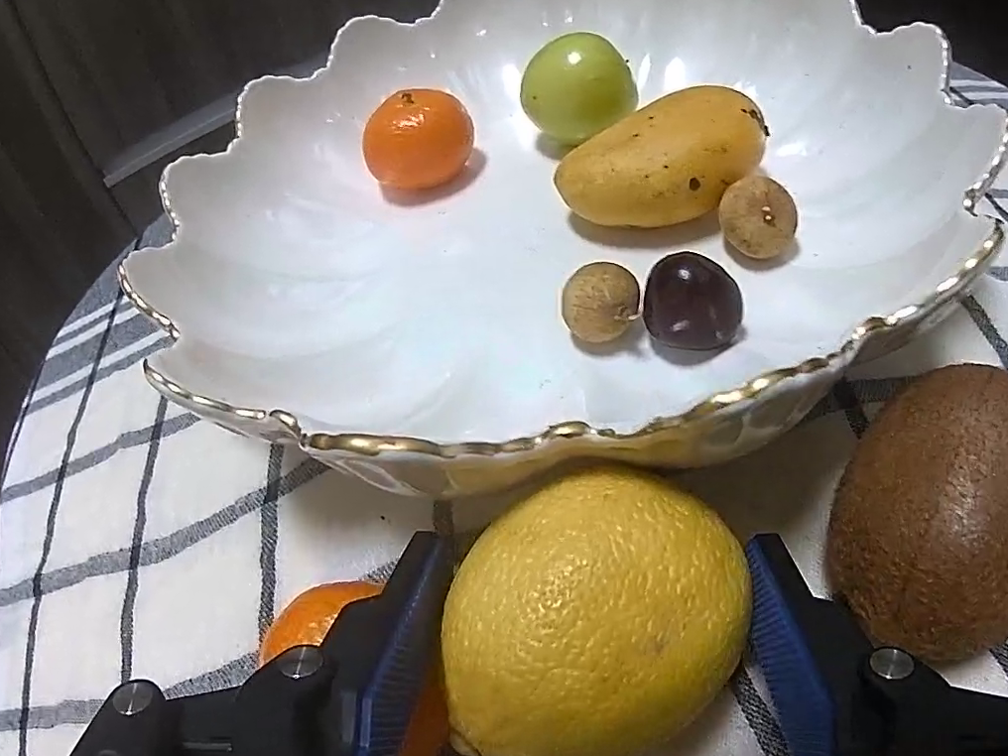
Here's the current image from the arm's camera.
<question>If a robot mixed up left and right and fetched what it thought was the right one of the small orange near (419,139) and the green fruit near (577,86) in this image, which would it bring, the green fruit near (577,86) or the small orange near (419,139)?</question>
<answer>the small orange</answer>
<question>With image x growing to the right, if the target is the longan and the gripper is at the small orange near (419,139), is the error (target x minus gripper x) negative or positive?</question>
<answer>positive</answer>
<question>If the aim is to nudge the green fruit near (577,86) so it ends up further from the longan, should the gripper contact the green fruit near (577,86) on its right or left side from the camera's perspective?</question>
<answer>right</answer>
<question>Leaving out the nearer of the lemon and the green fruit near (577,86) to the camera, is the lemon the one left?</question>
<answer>no</answer>
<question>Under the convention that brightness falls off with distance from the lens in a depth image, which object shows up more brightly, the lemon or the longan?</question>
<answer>the lemon</answer>
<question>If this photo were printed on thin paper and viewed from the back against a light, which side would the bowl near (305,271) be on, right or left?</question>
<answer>right</answer>
